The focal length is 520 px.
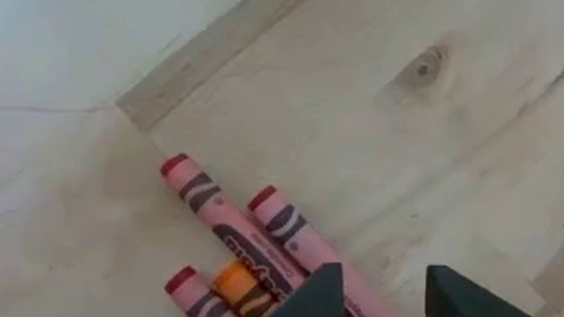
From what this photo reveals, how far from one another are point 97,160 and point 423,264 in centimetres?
8.7

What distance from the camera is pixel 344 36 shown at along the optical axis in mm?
144

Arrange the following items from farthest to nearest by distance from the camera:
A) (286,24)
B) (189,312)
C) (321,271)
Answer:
1. (286,24)
2. (189,312)
3. (321,271)

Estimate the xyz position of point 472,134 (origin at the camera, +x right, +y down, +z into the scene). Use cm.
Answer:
(5.2, -0.7, 13.8)

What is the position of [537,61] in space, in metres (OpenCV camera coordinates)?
(0.072, -0.027, 0.142)

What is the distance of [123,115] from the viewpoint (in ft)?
0.458

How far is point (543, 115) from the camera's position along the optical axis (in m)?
0.139

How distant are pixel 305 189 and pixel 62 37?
7.4cm

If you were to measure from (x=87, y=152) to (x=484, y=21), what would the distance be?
112 millimetres

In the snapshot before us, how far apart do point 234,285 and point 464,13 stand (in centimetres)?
9.7

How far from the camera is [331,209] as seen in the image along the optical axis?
0.439 feet

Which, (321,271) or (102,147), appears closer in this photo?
(321,271)

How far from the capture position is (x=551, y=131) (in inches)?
5.43

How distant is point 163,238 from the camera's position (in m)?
0.133

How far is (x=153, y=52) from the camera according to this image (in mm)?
143

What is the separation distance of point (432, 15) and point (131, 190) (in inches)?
3.69

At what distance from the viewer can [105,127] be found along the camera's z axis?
13.9 cm

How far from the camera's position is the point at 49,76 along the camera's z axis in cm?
14.2

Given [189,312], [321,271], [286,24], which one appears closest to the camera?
[321,271]

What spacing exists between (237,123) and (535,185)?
3.22 inches

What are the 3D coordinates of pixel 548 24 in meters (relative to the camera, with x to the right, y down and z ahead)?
(0.077, -0.039, 0.145)

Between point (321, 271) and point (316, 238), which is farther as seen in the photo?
point (316, 238)
